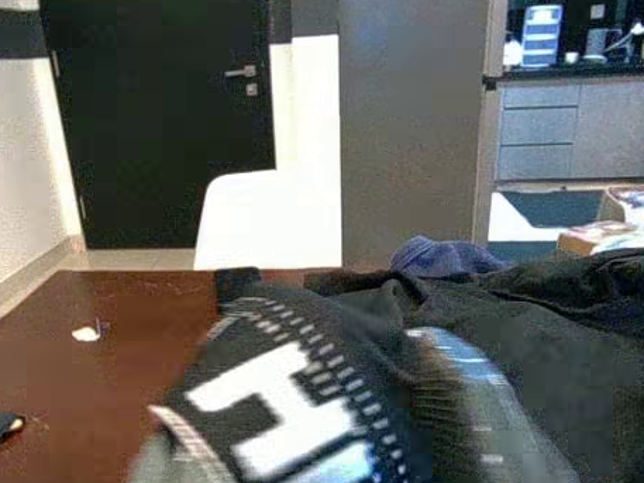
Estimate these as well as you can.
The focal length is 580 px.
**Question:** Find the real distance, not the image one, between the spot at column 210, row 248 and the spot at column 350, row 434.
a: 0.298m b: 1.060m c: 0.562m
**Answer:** b

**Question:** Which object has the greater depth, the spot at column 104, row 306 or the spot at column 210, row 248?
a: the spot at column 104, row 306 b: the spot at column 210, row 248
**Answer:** b

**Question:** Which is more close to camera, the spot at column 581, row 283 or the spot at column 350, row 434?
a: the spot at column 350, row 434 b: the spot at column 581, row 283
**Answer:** a

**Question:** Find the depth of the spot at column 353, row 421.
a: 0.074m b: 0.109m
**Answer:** a

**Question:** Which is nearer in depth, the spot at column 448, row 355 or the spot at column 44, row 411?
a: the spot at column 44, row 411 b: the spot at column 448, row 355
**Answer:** b

